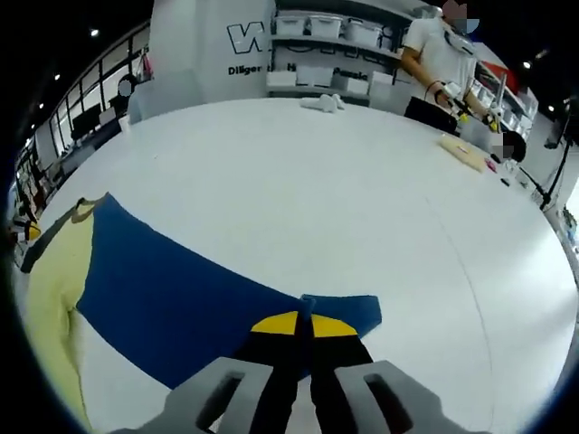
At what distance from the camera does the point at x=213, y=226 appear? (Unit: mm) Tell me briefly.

Approximately 180mm.

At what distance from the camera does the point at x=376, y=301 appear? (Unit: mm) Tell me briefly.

Approximately 134mm.

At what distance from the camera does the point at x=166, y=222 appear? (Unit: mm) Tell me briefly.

Approximately 179mm.

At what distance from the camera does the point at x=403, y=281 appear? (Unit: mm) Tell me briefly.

Approximately 149mm.

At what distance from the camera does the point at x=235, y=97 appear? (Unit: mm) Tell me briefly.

Approximately 1934mm.

